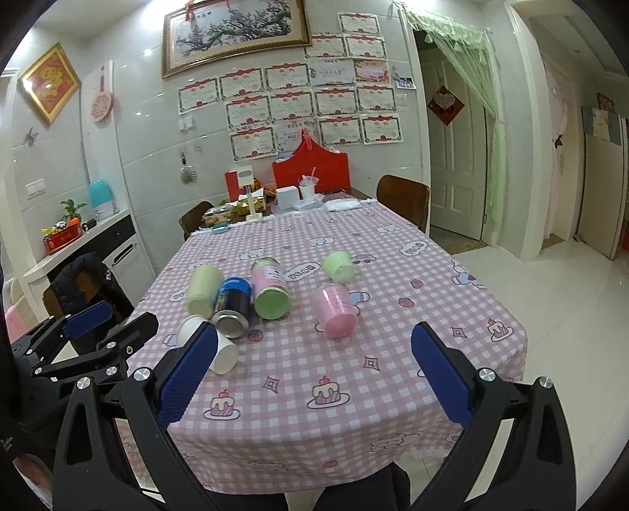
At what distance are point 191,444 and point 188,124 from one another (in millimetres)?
1577

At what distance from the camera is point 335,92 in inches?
49.39

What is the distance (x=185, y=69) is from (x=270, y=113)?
68.2 cm

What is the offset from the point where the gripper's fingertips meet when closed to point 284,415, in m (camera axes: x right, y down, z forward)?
(-0.038, 0.164, 0.127)

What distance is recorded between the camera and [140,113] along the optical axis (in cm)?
109.0

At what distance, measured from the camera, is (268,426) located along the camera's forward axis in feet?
0.79

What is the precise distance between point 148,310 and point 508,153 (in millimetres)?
2599

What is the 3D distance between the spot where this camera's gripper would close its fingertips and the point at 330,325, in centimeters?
23.6

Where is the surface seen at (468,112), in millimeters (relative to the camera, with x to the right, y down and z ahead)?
(1450, -1341, 1626)

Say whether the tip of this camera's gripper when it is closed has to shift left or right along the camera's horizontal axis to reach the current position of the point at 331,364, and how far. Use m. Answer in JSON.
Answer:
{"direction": "right", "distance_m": 0.024}

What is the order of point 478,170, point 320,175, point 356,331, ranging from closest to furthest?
point 356,331
point 320,175
point 478,170

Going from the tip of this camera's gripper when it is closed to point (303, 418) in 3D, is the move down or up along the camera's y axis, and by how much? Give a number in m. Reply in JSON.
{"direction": "down", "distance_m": 0.163}

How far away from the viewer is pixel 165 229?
1461mm

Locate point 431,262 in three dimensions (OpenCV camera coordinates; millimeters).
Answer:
(278, 17, 527)

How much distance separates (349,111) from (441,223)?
1719 millimetres

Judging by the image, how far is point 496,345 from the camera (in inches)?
11.06

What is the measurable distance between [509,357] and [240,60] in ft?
5.75

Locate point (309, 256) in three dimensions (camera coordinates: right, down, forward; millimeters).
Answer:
(-11, 3, 640)

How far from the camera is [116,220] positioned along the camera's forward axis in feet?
3.90

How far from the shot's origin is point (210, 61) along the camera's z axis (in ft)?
3.41

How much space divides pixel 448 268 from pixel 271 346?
0.41 meters

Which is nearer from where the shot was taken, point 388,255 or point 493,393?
point 493,393

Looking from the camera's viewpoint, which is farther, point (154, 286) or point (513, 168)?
point (513, 168)

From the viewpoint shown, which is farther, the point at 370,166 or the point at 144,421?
the point at 370,166

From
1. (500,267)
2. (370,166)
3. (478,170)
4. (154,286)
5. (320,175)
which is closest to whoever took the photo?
(154,286)

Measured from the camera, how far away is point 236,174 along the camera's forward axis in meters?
1.26

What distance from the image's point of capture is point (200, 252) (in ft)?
2.57
